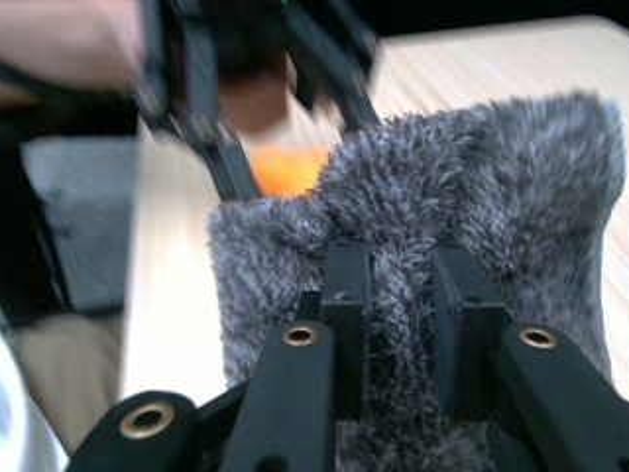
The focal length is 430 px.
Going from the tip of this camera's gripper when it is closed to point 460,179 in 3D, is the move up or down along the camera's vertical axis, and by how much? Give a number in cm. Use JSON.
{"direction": "up", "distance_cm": 2.1}

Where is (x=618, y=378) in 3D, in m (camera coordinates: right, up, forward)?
(0.159, -0.075, 0.209)

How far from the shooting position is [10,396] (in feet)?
0.959

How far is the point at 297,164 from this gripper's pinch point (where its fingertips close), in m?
0.240

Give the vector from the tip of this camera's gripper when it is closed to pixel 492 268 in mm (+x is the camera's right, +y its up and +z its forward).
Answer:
(22, 1, -17)

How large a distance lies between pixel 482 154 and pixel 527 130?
0.011 m

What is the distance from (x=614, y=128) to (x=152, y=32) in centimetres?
16.1

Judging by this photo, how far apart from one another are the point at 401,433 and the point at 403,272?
3.4cm

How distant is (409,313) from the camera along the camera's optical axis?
0.287 feet

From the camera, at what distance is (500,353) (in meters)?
0.066

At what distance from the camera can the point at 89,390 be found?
0.315m

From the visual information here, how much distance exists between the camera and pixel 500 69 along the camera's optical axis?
465 mm

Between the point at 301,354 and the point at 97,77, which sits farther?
the point at 97,77

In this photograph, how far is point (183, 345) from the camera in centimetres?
24.3

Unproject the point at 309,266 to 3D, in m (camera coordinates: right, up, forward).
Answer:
(-0.001, -0.007, 0.093)

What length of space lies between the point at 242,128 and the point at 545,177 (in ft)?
0.596

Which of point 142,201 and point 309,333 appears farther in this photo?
point 142,201

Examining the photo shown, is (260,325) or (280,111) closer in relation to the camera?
(260,325)

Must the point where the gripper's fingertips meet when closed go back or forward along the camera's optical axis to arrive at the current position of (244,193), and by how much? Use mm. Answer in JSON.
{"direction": "forward", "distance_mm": 42}

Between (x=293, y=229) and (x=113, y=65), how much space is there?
239 mm

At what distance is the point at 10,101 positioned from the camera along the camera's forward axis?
1.078 feet

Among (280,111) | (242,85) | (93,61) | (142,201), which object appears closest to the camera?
(242,85)

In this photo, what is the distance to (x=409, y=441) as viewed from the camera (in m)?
0.087

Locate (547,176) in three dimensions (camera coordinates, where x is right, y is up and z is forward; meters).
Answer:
(0.050, 0.013, 0.088)

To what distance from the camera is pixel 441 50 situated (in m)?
0.506

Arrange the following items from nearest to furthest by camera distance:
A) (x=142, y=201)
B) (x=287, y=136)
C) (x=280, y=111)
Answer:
1. (x=280, y=111)
2. (x=142, y=201)
3. (x=287, y=136)
